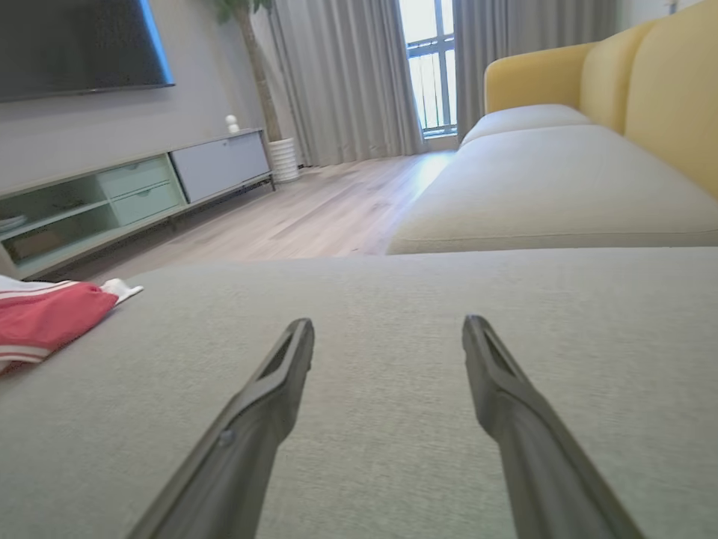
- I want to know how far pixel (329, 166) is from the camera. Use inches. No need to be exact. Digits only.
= 157
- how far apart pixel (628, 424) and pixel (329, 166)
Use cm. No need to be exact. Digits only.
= 399
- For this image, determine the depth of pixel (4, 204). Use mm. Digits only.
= 1827
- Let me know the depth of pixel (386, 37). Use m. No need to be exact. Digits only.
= 3.46
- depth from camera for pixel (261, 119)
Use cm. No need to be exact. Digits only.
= 364
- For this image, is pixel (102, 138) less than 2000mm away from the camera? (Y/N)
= N
